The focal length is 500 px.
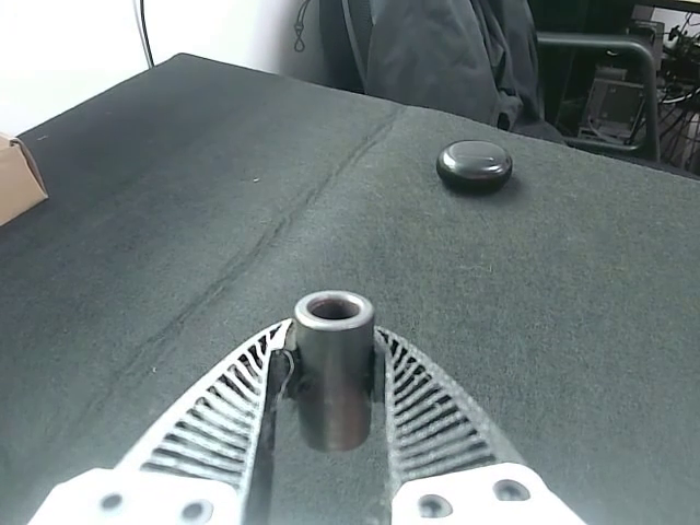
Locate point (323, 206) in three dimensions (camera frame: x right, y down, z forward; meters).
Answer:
(-0.017, -0.039, 0.381)

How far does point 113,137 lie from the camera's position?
0.483m

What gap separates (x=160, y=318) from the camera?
1.012 ft

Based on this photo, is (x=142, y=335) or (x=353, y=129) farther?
(x=353, y=129)

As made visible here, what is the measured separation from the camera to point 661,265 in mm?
313

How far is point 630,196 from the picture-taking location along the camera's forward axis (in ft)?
1.194

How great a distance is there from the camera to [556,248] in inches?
13.01

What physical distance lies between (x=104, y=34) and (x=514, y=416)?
23.73 inches

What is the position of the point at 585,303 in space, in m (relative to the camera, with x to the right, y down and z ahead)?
(0.142, 0.028, 0.296)

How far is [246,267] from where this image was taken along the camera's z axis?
0.337 m

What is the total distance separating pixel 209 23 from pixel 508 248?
23.08 inches

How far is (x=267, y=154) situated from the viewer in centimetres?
44.1

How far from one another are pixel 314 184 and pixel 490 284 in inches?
6.54

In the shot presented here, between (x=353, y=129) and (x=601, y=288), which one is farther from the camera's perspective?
(x=353, y=129)

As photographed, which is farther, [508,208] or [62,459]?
[508,208]

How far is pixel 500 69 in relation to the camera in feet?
2.812

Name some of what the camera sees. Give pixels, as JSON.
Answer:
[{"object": "sleeve", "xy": [330, 387]}]

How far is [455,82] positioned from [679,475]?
66.5cm
